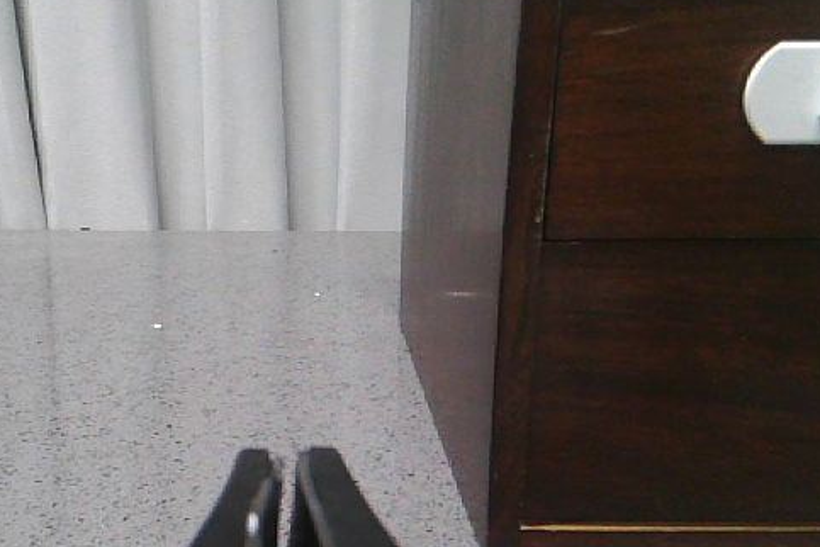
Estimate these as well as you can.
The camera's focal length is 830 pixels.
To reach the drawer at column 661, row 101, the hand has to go right.
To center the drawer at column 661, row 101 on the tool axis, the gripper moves 0.115 m right and 0.031 m up.
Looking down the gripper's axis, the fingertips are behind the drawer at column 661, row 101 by 0.156 m.
